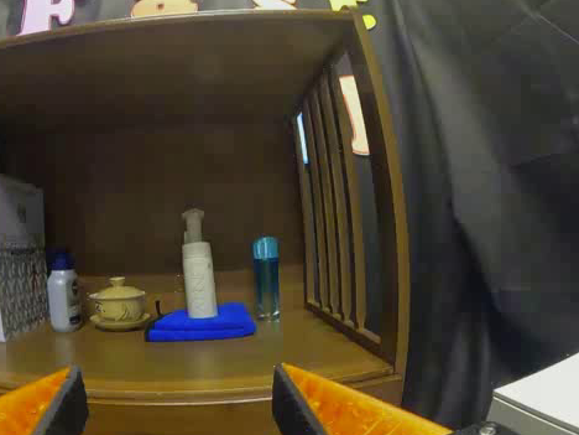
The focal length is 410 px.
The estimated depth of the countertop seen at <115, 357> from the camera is 15.4in.
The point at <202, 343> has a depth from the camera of 18.2in.
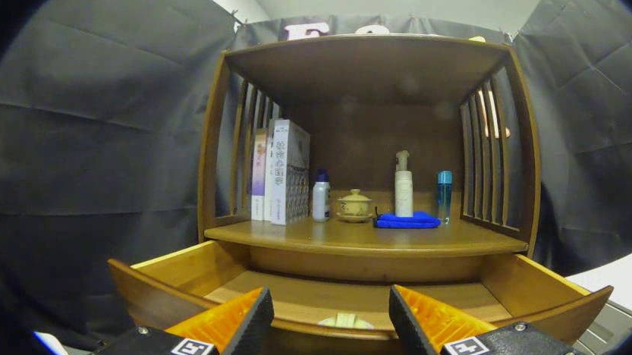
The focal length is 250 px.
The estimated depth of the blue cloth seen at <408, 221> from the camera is 18.6in.
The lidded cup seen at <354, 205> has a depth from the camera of 21.1in.
